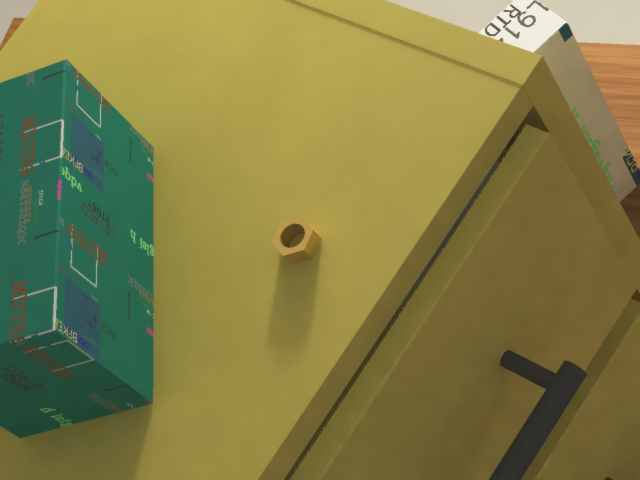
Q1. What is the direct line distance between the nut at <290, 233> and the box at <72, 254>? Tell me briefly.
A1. About 9.0 centimetres apart.

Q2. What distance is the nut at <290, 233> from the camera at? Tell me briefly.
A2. Estimated at 59.5 centimetres.

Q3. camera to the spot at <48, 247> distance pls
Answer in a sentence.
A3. I'd say 55.2 centimetres.

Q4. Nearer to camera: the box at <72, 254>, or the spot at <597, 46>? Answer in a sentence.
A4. The box at <72, 254> is nearer.

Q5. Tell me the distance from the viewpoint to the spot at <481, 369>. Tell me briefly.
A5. Somewhere near 62.1 centimetres.

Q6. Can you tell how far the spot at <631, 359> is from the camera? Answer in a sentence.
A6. The spot at <631, 359> sits about 72.7 centimetres away.

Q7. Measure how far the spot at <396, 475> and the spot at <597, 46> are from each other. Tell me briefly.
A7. Straight line: 48.6 centimetres.

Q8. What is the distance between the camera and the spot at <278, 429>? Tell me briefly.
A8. Roughly 55.8 centimetres from the viewpoint.

